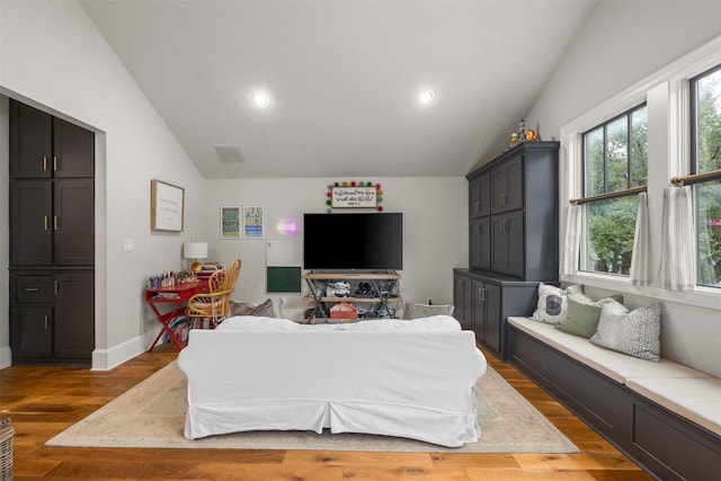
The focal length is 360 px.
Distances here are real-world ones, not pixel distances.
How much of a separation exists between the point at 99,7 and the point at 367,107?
2683 mm

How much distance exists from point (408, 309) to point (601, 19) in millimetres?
2998

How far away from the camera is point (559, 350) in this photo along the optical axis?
8.87 feet

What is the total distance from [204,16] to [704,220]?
13.8ft

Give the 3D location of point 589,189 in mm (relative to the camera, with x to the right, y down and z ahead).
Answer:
(2128, -471, 3383)

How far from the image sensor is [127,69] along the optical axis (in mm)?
3807

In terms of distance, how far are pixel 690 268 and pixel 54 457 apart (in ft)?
12.6

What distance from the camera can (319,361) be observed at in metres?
2.06

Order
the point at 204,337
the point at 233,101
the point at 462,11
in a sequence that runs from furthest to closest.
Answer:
the point at 233,101 > the point at 462,11 > the point at 204,337

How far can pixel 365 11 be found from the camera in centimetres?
334

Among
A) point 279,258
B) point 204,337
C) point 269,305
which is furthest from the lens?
point 279,258

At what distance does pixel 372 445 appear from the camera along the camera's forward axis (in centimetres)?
209

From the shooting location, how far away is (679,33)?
2.34 meters

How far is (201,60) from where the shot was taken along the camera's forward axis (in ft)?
12.4

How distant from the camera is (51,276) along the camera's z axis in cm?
352

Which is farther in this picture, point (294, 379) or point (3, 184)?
point (3, 184)

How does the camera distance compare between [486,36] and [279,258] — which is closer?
[486,36]

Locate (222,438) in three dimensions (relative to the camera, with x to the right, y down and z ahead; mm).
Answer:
(-819, 1176, 2162)

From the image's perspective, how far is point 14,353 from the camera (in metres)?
3.55

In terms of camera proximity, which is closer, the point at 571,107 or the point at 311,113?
the point at 571,107

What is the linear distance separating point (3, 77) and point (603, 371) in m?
4.31

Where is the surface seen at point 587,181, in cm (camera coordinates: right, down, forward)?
(213, -55, 341)

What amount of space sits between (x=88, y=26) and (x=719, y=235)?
508 centimetres
